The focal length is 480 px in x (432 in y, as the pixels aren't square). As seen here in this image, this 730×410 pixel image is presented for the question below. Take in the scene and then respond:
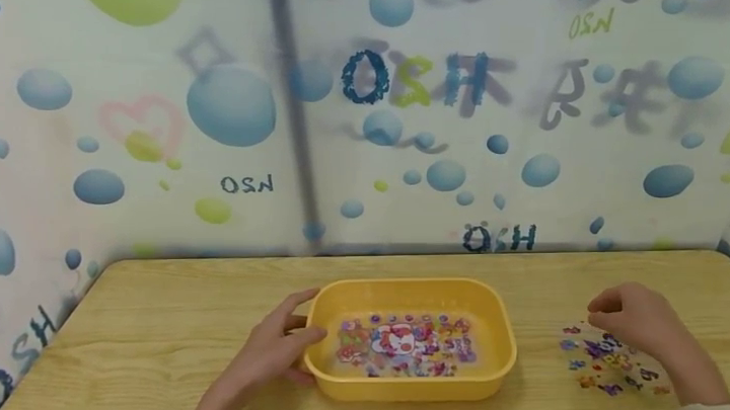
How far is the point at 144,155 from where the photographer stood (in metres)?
0.688

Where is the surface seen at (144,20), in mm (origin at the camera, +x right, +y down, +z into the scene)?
(-271, -253, 573)

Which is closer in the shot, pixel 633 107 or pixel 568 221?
pixel 633 107

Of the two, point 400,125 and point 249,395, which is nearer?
point 249,395

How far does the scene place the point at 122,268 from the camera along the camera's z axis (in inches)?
31.32

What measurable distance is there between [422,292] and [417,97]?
0.992 ft

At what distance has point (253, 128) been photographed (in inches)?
25.96

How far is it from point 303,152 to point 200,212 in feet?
0.656

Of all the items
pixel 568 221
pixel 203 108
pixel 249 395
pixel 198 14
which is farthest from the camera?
pixel 568 221

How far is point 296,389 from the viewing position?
0.601 metres

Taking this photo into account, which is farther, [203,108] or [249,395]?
[203,108]

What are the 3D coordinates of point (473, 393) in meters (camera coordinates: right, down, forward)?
(0.124, 0.236, 0.575)

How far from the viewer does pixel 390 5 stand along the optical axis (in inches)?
22.92

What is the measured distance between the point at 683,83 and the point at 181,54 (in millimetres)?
659

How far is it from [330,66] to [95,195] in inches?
16.05

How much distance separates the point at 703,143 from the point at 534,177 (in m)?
0.232

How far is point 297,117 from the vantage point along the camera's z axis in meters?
0.657

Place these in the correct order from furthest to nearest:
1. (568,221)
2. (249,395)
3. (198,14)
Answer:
(568,221) → (198,14) → (249,395)

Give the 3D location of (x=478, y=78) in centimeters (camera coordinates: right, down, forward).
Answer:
(15.3, -18.8, 62.7)

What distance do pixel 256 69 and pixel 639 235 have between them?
64.2 cm

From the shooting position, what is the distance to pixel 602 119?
66.7 centimetres

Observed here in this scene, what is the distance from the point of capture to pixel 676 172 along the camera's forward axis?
27.08 inches

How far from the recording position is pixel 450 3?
1.880 feet
